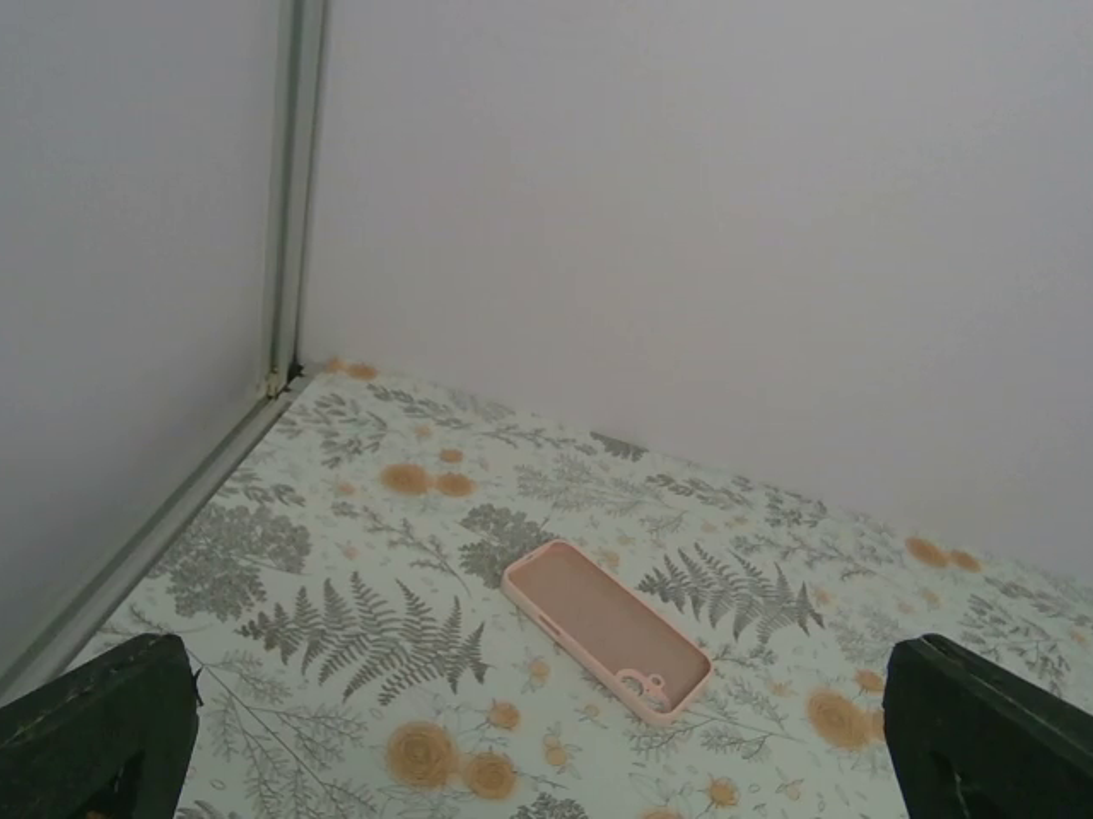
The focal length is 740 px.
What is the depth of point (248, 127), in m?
0.548
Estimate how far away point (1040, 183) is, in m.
0.545
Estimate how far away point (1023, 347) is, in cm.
61.2
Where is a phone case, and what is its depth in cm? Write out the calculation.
Position in the image: (642, 657)
Edges: (528, 555), (691, 702)
Apparent size = √((691 - 528)² + (702 - 555)²) = 219 px
True size ≈ 15.4 cm
Distance = focal length × true size / apparent size = 740 × 15.4 / 219 = 52.0 cm
